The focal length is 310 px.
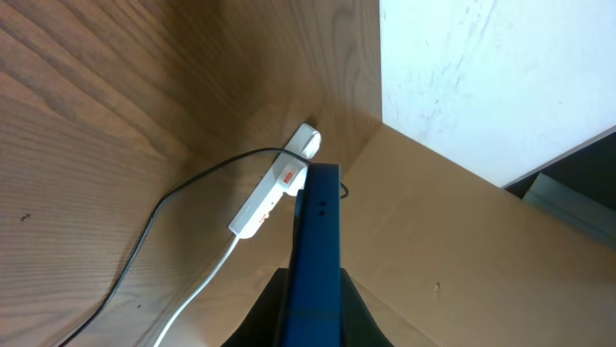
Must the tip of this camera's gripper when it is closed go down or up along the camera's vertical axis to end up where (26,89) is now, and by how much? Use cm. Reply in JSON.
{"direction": "up", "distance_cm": 8.2}

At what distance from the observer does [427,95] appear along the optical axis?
63.0 cm

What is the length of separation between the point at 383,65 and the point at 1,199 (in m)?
0.606

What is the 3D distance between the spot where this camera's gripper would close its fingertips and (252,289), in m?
0.798

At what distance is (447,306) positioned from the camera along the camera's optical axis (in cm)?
74.5

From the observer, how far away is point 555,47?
35.5cm

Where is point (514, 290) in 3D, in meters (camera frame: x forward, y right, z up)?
(0.718, 0.473, -0.271)

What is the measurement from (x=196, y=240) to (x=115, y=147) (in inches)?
8.69

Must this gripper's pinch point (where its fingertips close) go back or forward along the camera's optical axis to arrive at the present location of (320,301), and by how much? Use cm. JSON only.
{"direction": "back", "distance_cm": 3.4}

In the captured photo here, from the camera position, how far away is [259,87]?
0.353m

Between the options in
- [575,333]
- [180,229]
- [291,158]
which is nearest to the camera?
[180,229]

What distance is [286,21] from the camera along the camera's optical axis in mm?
327

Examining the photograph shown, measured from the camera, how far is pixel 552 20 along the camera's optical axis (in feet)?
1.084

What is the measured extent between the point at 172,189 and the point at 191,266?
0.184 meters

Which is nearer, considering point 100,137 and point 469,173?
point 100,137

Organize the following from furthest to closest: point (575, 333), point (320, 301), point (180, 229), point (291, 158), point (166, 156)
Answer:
point (575, 333)
point (291, 158)
point (180, 229)
point (166, 156)
point (320, 301)

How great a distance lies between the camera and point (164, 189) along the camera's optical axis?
12.62 inches

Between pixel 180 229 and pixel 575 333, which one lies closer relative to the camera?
pixel 180 229

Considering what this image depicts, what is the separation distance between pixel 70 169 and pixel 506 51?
0.492 meters

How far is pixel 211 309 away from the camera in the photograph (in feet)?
2.132

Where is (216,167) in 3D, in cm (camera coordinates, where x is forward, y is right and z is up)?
(37.2, -11.2, 0.8)

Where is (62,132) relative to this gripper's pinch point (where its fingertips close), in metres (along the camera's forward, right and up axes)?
(0.110, -0.164, 0.061)

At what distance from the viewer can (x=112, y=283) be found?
33.8cm

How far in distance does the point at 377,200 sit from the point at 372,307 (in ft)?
0.899

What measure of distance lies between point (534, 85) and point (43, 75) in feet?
1.726

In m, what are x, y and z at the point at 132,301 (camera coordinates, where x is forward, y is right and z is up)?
(0.389, -0.224, -0.160)
